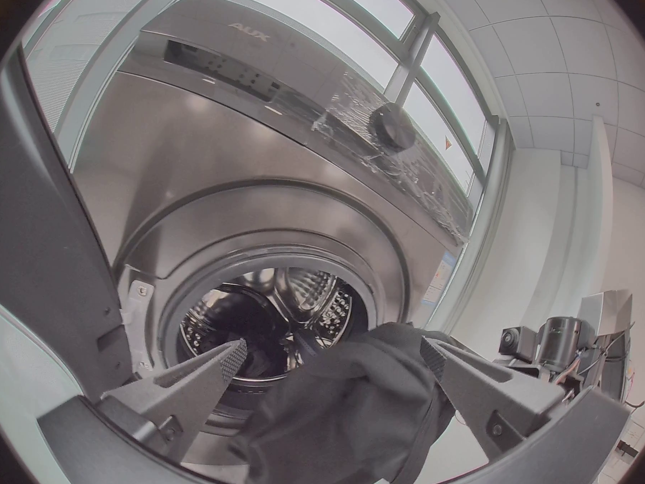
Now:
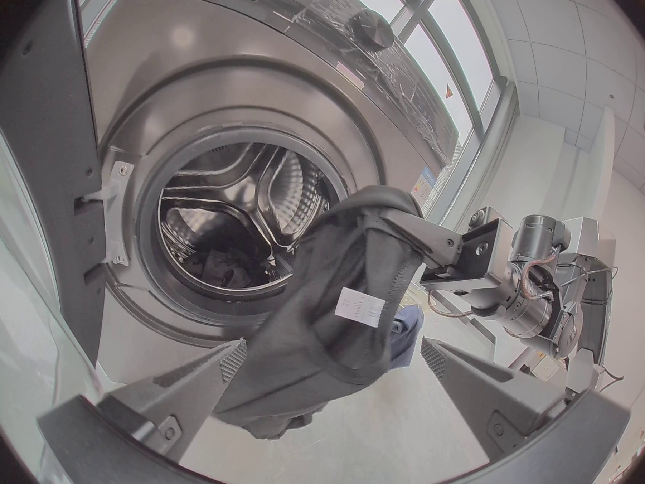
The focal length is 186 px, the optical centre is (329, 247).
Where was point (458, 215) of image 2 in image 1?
[469, 267]
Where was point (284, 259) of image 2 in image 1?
[302, 336]
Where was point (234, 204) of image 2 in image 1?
[253, 286]
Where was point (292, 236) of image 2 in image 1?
[310, 312]
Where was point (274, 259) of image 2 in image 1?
[292, 335]
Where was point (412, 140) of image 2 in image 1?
[433, 233]
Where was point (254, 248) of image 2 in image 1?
[272, 324]
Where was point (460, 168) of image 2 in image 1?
hidden
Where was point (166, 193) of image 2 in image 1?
hidden
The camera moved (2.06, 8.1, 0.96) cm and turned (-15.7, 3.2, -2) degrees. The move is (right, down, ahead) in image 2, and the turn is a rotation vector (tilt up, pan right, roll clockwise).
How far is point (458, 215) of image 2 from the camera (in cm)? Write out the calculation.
Match in image 1: (469, 267)
Lens distortion: too large to triangulate
Depth by eye ≈ 171.2 cm
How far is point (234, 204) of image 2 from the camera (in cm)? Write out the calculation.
Match in image 1: (253, 286)
Lens distortion: too large to triangulate
Depth by eye ≈ 46.0 cm
